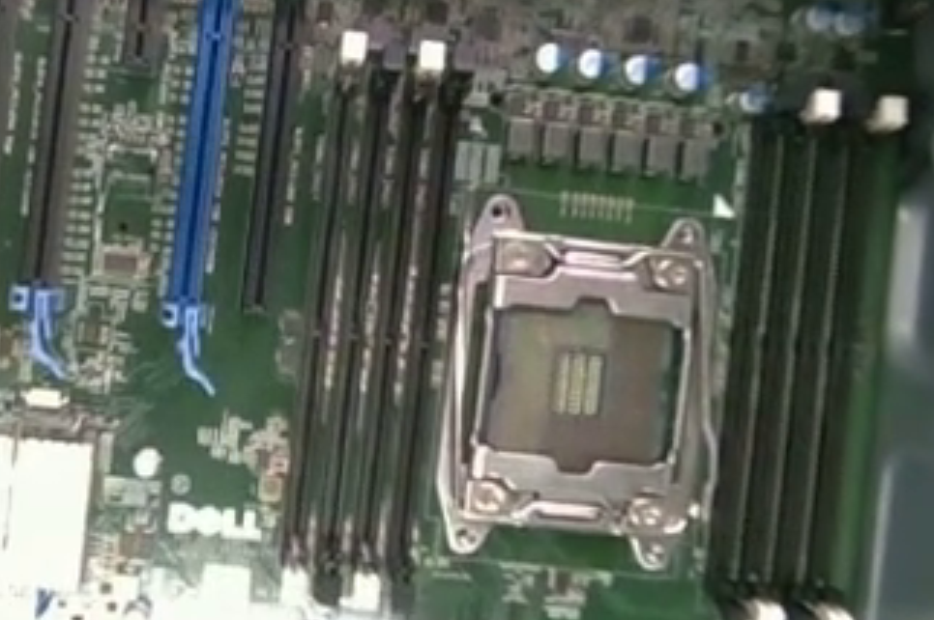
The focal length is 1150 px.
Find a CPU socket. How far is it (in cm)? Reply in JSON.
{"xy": [581, 375], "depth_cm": 33.0}
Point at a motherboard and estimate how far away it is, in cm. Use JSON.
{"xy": [366, 244], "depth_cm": 32.8}
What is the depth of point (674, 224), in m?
0.334
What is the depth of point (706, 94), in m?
0.336
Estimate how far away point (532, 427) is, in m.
0.329
